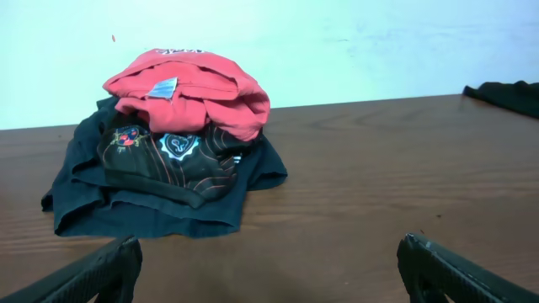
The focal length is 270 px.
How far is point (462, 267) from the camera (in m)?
0.07
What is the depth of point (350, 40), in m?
0.56
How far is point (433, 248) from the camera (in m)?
0.08
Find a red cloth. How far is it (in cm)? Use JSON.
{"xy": [220, 95], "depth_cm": 33.7}
